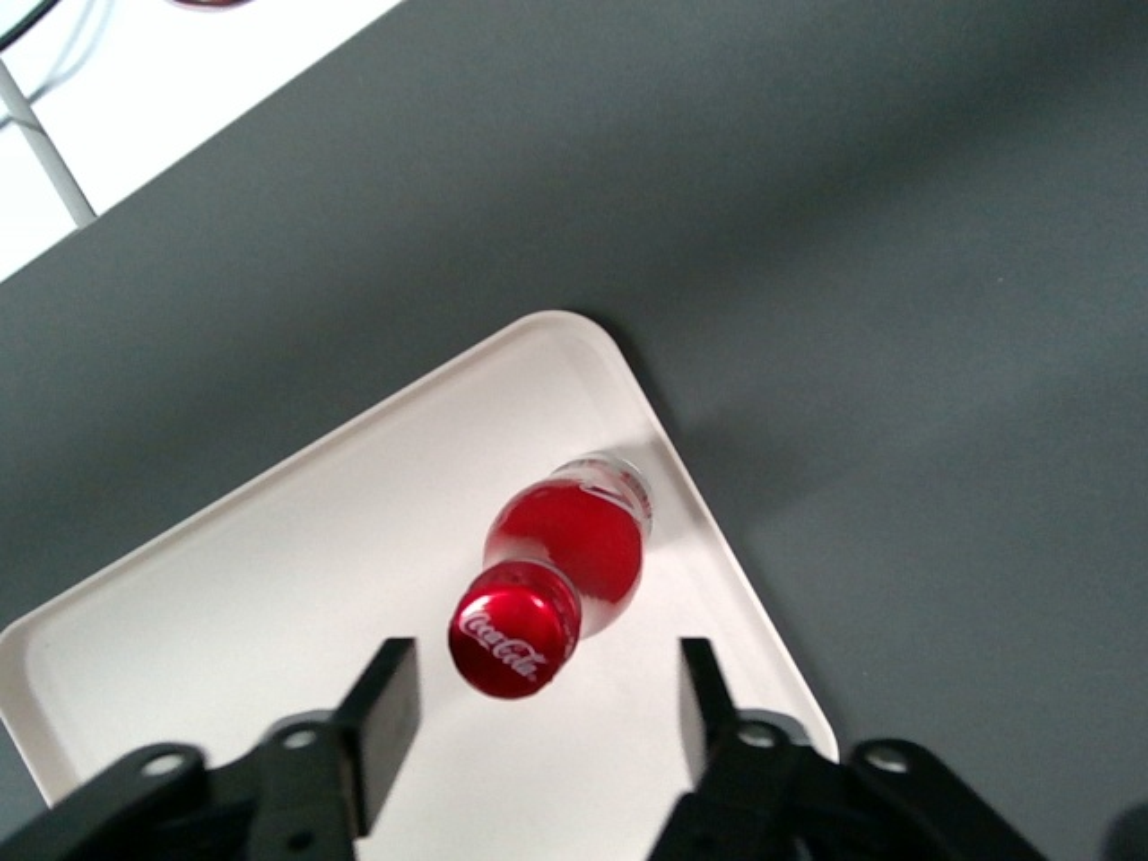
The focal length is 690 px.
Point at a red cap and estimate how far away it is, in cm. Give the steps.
Position in the image: (515, 628)
Edges: (465, 678), (563, 581)
Apparent size = sqrt((563 - 465)**2 + (678 - 581)**2) = 138 px
Physical size ~ 3.2 cm
Distance = focal length * physical size / apparent size = 690 * 3.2 / 138 = 16.0 cm
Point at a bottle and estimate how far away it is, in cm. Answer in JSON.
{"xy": [574, 547], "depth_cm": 21.0}
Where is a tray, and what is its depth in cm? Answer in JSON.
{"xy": [269, 592], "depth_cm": 34.6}
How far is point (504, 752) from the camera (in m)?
0.336
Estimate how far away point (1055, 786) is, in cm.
31.2
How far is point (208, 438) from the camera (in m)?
0.346
